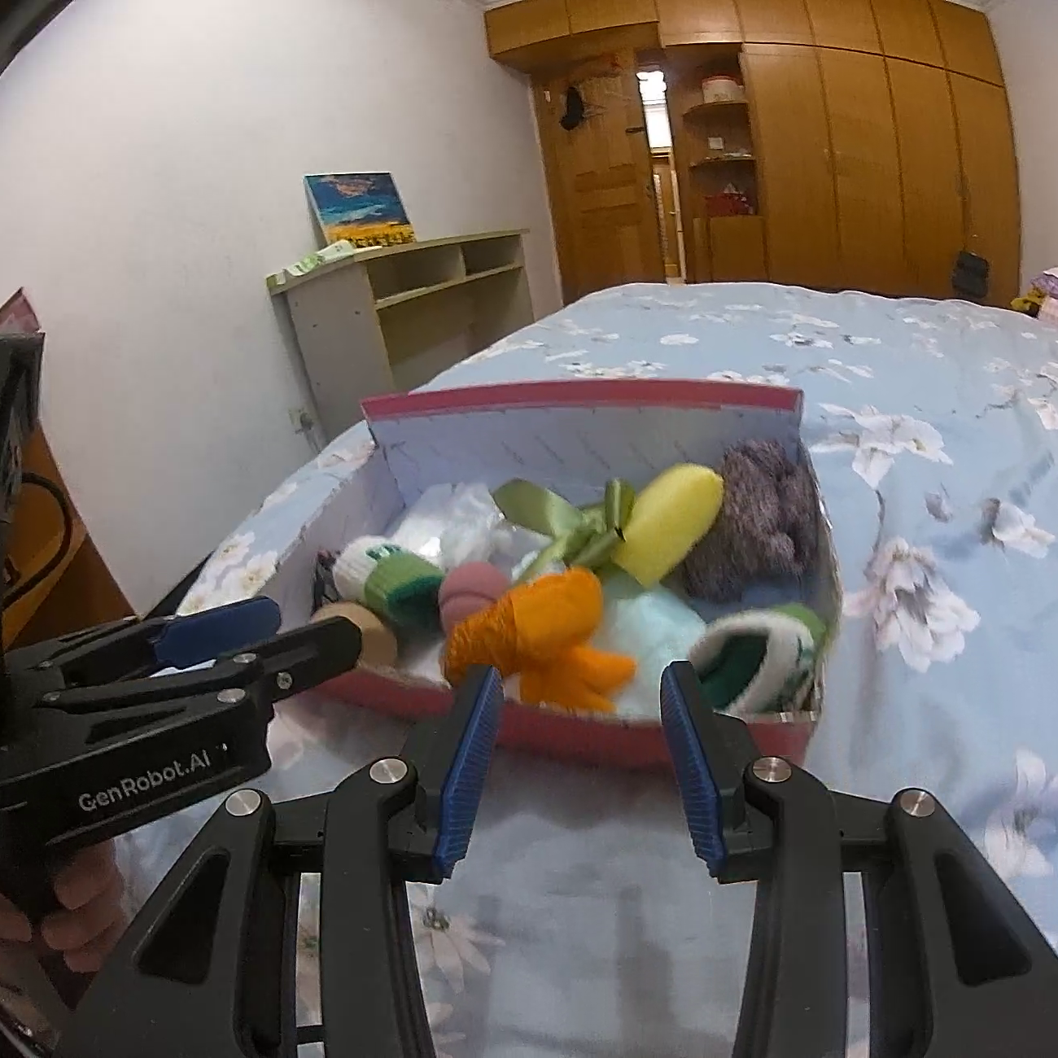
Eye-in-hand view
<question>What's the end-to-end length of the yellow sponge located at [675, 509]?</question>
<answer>About 57 millimetres.</answer>
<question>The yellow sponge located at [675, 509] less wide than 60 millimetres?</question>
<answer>Yes.</answer>
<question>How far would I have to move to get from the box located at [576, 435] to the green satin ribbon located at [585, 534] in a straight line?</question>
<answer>About 86 millimetres.</answer>
